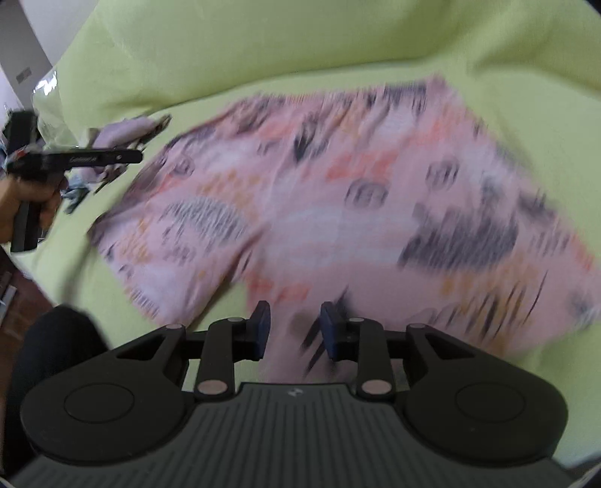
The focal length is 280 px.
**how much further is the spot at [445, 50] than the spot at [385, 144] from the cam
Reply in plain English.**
9 centimeters more distance.

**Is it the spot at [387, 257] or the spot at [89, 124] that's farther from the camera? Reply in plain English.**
My answer is the spot at [89, 124].

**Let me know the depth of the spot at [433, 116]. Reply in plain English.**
33 centimeters.

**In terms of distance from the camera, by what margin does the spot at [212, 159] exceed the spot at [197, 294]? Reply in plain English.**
Approximately 13 centimeters.

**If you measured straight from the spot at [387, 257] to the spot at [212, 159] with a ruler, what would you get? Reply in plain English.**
About 28 centimeters apart.

